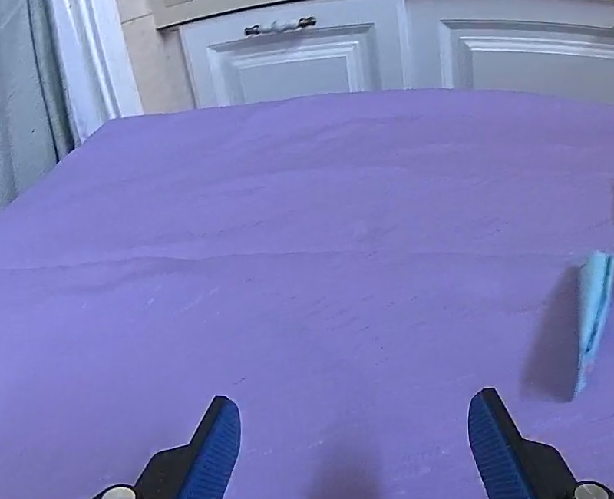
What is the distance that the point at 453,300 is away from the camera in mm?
210

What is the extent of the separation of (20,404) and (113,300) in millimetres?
83

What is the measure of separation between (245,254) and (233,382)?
0.316 ft

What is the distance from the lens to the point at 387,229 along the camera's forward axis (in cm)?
26.8

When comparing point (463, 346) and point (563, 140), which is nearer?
point (463, 346)

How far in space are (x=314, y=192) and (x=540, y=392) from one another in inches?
8.18

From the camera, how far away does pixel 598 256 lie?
195 millimetres

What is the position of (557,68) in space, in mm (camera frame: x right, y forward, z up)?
(386, 630, 296)

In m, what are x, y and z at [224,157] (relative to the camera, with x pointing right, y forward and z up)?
(-0.073, 0.406, 0.081)

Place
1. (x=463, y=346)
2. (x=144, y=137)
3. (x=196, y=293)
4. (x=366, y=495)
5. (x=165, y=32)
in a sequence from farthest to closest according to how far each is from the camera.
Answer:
(x=165, y=32) → (x=144, y=137) → (x=196, y=293) → (x=463, y=346) → (x=366, y=495)

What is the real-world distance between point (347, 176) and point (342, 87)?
0.46 m

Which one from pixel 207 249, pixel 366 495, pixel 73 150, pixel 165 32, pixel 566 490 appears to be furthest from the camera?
pixel 165 32

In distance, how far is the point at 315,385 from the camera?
0.18 meters

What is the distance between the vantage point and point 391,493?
5.42 inches

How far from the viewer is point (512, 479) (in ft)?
0.26

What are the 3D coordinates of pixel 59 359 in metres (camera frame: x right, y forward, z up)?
(-0.134, 0.222, -0.056)

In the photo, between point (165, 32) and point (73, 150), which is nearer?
point (73, 150)

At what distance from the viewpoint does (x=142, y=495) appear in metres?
0.08

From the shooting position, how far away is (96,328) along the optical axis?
239mm

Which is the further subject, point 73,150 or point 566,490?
point 73,150

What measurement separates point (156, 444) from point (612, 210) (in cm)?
28.2

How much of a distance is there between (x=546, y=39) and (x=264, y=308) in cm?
65.2

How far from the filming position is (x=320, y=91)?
0.75 meters
